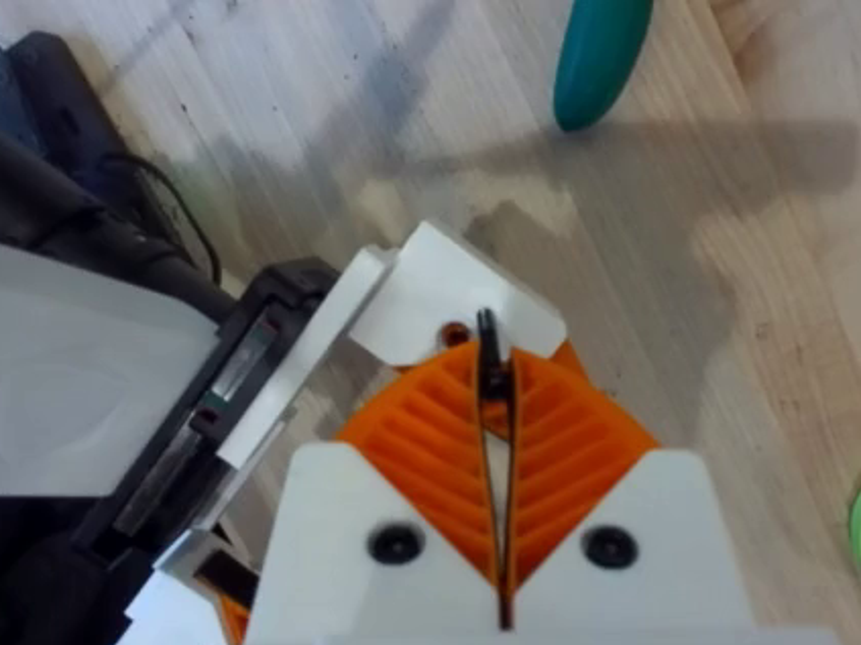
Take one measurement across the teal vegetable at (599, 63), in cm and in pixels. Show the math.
Actual span ≈ 3.3 cm
Edge pixels: (561, 54), (632, 72)
Span in the image = √((632 - 561)² + (72 - 54)²) = 73 px
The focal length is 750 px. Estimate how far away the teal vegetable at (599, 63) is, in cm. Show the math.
Distance from the camera = focal length × actual span / span in the image = 750 × 3.3 / 73 = 33.9 cm
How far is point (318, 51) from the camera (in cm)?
36.4
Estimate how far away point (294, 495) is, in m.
0.147
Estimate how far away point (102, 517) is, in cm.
20.7
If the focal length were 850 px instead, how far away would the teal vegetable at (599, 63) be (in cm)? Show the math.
Distance from the camera = focal length × actual span / span in the image = 850 × 3.3 / 73 = 38.4 cm
